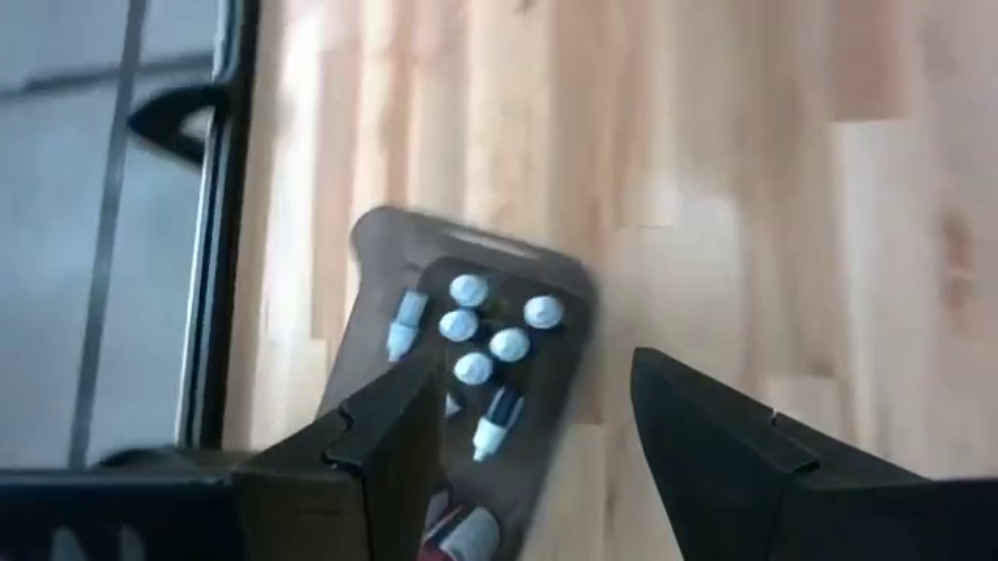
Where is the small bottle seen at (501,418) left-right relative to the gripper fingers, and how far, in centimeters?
1.2cm left, approximately.

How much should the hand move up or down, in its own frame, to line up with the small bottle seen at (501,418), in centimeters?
Go 11.6cm down.

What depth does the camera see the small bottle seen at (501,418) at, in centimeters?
It's about 29.1cm away.

